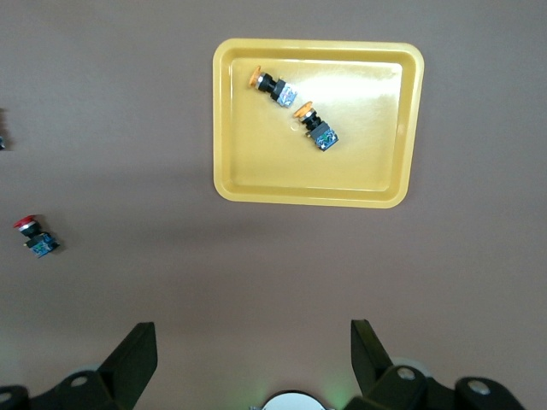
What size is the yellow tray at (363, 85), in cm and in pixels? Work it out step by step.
True size ≈ 33.5 cm
Opposite edges: (213, 118), (415, 126)
Size in the image = √((415 - 213)² + (126 - 118)²) = 202 px
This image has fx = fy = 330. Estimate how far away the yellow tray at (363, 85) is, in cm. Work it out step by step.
Distance from the camera = focal length × true size / size in the image = 330 × 33.5 / 202 = 54.7 cm
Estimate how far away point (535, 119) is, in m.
0.544
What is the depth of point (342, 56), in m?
0.533
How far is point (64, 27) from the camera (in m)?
0.555
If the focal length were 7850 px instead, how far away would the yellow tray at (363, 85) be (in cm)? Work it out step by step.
Distance from the camera = focal length × true size / size in the image = 7850 × 33.5 / 202 = 1301.9 cm
